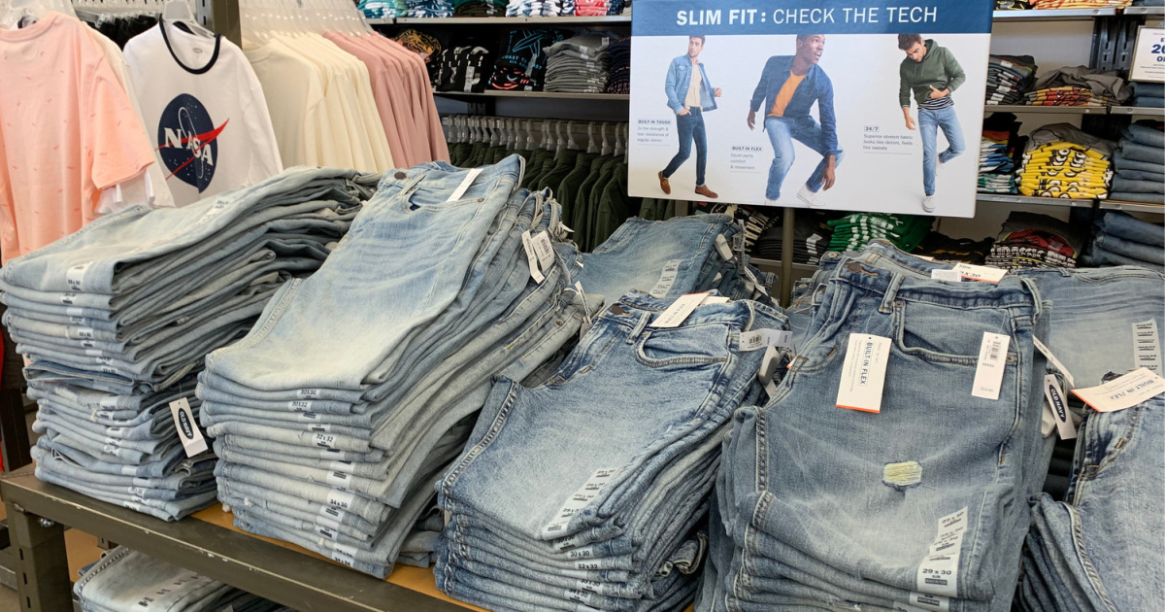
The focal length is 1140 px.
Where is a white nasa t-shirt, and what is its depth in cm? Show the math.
Location: (202, 112)
Opposite edges: (155, 25), (239, 187)
Span in the image = √((239 - 155)² + (187 - 25)²) = 182 px
True span ≈ 44.1 cm
Distance from the camera = focal length · true span / span in the image = 1140 · 44.1 / 182 = 276.2 cm
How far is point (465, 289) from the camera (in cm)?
192.5
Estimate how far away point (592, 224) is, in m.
4.274
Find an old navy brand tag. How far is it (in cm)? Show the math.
Location: (863, 373)
Opposite edges: (856, 409), (870, 334)
Span in the image = √((870 - 856)² + (409 - 334)²) = 76 px
True span ≈ 11.8 cm
Distance from the camera = focal length · true span / span in the image = 1140 · 11.8 / 76 = 177.0 cm
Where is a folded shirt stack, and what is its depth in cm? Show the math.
Location: (1036, 243)
Opposite edges: (991, 245), (1083, 241)
Span in the image = √((1083 - 991)² + (245 - 241)²) = 92 px
True span ≈ 31.4 cm
Distance from the camera = focal length · true span / span in the image = 1140 · 31.4 / 92 = 389.1 cm
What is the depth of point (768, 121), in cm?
277.7
